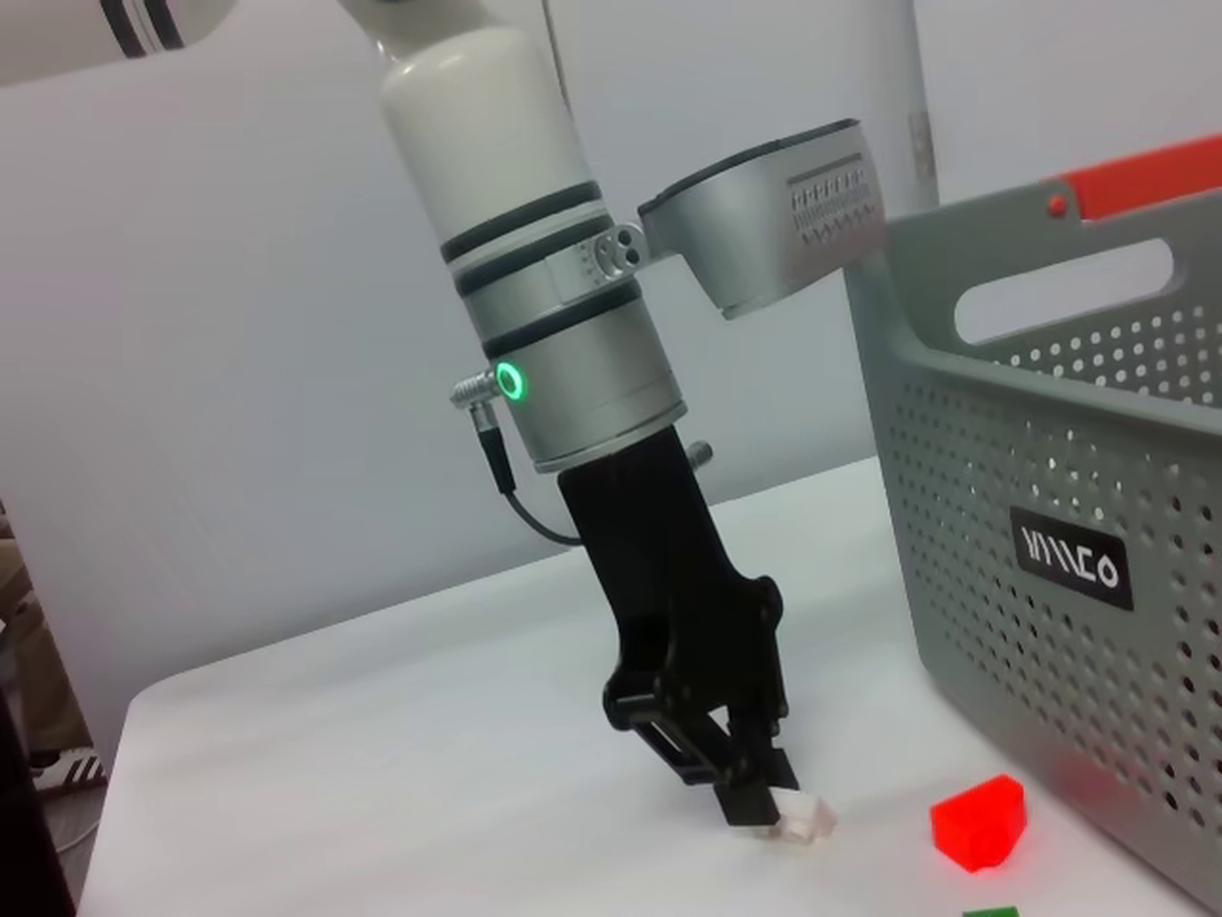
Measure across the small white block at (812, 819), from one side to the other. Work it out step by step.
Real size ~ 2.0 cm
Edges: (781, 815), (834, 823)
Apparent size = sqrt((834 - 781)**2 + (823 - 815)**2) = 54 px
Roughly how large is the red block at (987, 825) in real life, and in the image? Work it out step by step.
Real size ~ 3.2 cm
Edges: (938, 848), (1023, 809)
Apparent size = sqrt((1023 - 938)**2 + (848 - 809)**2) = 94 px
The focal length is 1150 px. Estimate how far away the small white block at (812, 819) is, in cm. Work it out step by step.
Distance = focal length * real size / apparent size = 1150 * 2.0 / 54 = 42.6 cm
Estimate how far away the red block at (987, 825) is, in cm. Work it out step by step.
Distance = focal length * real size / apparent size = 1150 * 3.2 / 94 = 39.1 cm
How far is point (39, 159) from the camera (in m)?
0.681
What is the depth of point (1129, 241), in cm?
52.7
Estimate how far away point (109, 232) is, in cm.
69.9
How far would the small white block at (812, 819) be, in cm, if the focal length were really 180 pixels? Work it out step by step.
Distance = focal length * real size / apparent size = 180 * 2.0 / 54 = 6.7 cm
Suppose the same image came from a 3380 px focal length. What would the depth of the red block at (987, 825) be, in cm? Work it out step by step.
Distance = focal length * real size / apparent size = 3380 * 3.2 / 94 = 115.1 cm
